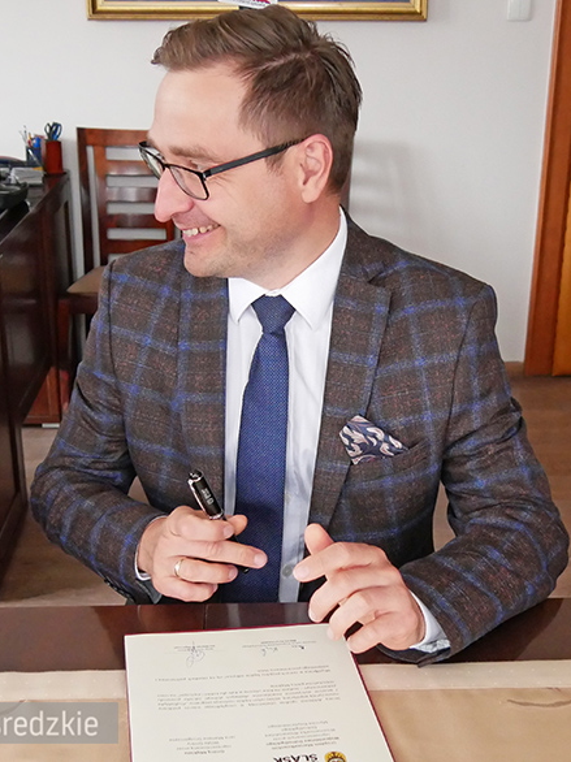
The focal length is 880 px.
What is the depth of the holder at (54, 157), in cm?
306.0
